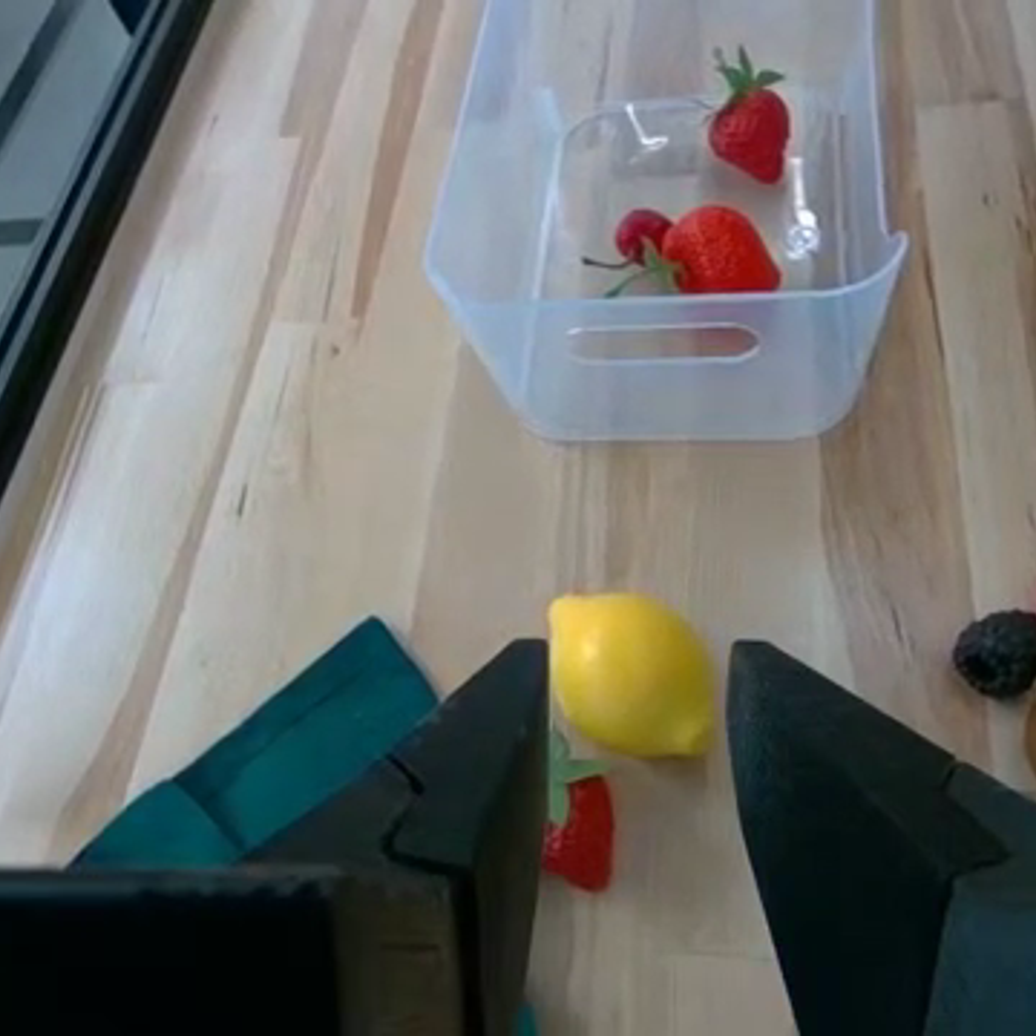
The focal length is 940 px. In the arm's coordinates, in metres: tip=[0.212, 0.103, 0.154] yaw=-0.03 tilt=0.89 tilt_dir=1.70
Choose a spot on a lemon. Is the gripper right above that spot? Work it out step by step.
Lemon: pixel (631, 663)
Spot straight below the gripper: (735, 904)
Error right in the image ≈ -0.022 m
Error up in the image ≈ 0.059 m
Image right, in the arm's axes = (cos(yaw), sin(yaw)) = (cos(-0.03), sin(-0.03)) = (1.000, -0.030)
Image up, in the arm's axes = (-sin(yaw), cos(yaw)) = (0.030, 1.000)
Move = error right × image right + error up × image up = -0.022 × (1.000, -0.030) + 0.059 × (0.030, 1.000) = (-0.020, 0.060) m
Goal = tip + move = (0.212, 0.103) + (-0.020, 0.060) = (0.192, 0.163) m
Distance to move = √((-0.020)² + 0.060²) = 0.063 m
Lined up (within 0.02 m)? 0.063 ≥ 0.02, so no
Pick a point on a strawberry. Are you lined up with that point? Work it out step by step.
Strawberry: pixel (752, 119)
Spot straight below the gripper: (735, 904)
Error right in the image ≈ 0.034 m
Error up in the image ≈ 0.282 m
Image right, in the arm's axes = (cos(yaw), sin(yaw)) = (cos(-0.03), sin(-0.03)) = (1.000, -0.030)
Image up, in the arm's axes = (-sin(yaw), cos(yaw)) = (0.030, 1.000)
Move = error right × image right + error up × image up = 0.034 × (1.000, -0.030) + 0.282 × (0.030, 1.000) = (0.042, 0.281) m
Goal = tip + move = (0.212, 0.103) + (0.042, 0.281) = (0.254, 0.384) m
Distance to move = √(0.042² + 0.281²) = 0.284 m
Lined up (within 0.02 m)? 0.284 ≥ 0.02, so no
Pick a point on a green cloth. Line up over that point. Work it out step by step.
Green cloth: pixel (355, 703)
Spot straight below the gripper: (735, 904)
Error right in the image ≈ -0.116 m
Error up in the image ≈ 0.064 m
Image right, in the arm's axes = (cos(yaw), sin(yaw)) = (cos(-0.03), sin(-0.03)) = (1.000, -0.030)
Image up, in the arm's axes = (-sin(yaw), cos(yaw)) = (0.030, 1.000)
Move = error right × image right + error up × image up = -0.116 × (1.000, -0.030) + 0.064 × (0.030, 1.000) = (-0.114, 0.067) m
Goal = tip + move = (0.212, 0.103) + (-0.114, 0.067) = (0.098, 0.170) m
Distance to move = √((-0.114)² + 0.067²) = 0.132 m
Lined up already (within 0.02 m)? 0.132 ≥ 0.02, so no
